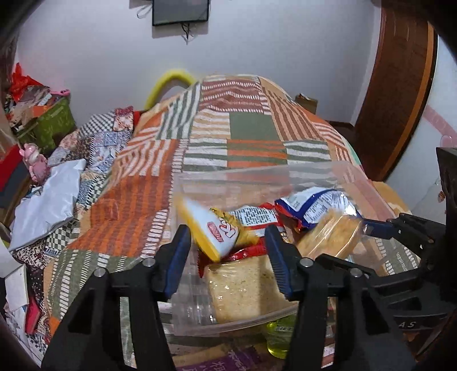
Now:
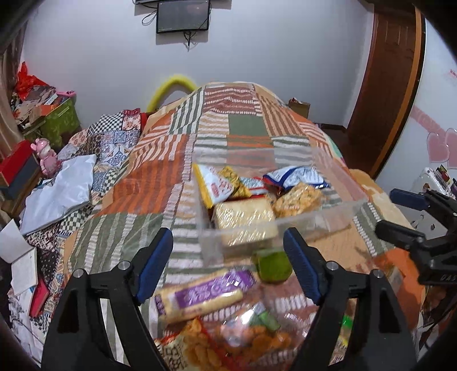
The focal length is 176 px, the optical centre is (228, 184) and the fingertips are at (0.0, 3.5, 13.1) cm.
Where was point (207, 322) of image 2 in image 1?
out of view
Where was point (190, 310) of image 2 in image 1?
out of view
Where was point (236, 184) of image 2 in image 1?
[240, 225]
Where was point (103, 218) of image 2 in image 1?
[75, 254]
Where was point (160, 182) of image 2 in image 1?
[142, 205]
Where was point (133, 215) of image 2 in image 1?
[106, 256]
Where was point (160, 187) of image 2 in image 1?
[141, 212]
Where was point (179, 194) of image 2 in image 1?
[162, 227]
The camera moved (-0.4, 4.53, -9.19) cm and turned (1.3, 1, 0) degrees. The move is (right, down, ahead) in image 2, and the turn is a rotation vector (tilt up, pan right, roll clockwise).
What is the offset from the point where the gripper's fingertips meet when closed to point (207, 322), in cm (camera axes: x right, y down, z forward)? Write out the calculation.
Same point in image 1: out of view, so can't triangulate
Depth by eye ≈ 15.5 cm
Right of the camera ≈ -2.4 cm
Down from the camera ≈ 15.9 cm
From the fingertips = (right, down, depth) - fingertips = (-2.4, 15.9, 15.5) - (0.0, 3.5, 13.1) = (-2.4, 12.4, 2.4) cm
Would closing now pinch that exact spot? no
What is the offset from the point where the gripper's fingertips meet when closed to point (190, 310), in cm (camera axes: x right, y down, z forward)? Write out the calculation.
Same point in image 1: out of view, so can't triangulate
Depth by eye ≈ 15.0 cm
Right of the camera ≈ -4.1 cm
Down from the camera ≈ 13.7 cm
From the fingertips = (right, down, depth) - fingertips = (-4.1, 13.7, 15.0) - (0.0, 3.5, 13.1) = (-4.1, 10.2, 1.9) cm
Would closing now pinch that exact spot? no
